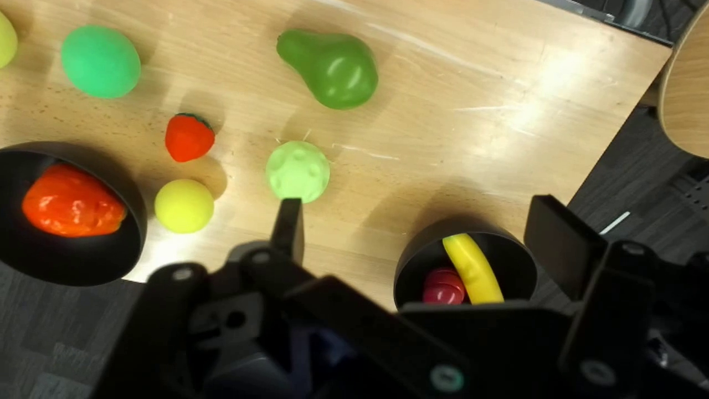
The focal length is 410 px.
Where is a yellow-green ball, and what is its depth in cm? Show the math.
Position in the image: (183, 198)
Opposite edges: (184, 179), (184, 233)
Apparent size = 233 - 179 = 54 px
True size ~ 5.8 cm
Distance = focal length * true size / apparent size = 410 * 5.8 / 54 = 44.0 cm
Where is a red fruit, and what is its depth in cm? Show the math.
Position in the image: (190, 133)
Opposite edges: (177, 114), (198, 157)
Apparent size = sqrt((198 - 177)**2 + (157 - 114)**2) = 48 px
True size ~ 4.9 cm
Distance = focal length * true size / apparent size = 410 * 4.9 / 48 = 41.9 cm
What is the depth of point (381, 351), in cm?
7.3
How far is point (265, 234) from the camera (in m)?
0.497
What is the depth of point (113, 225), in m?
0.426
